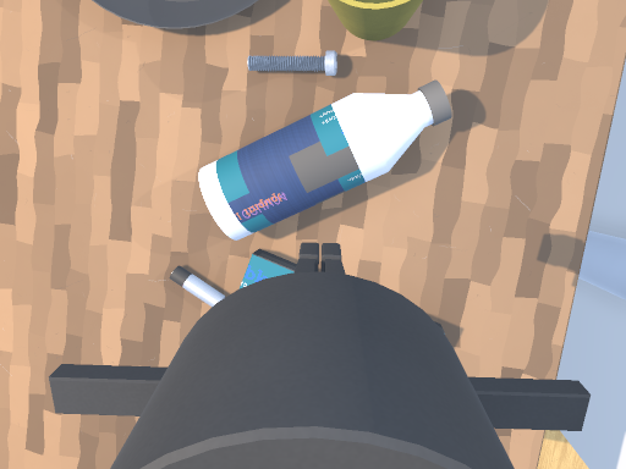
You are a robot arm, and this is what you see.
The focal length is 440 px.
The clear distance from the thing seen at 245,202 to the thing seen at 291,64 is 1.1 inches.
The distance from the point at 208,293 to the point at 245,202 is 4.2 inches.
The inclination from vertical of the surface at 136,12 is 56°.
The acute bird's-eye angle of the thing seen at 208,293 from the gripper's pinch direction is 31°.
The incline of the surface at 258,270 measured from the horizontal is 0°.
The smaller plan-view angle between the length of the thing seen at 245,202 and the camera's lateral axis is 25°.
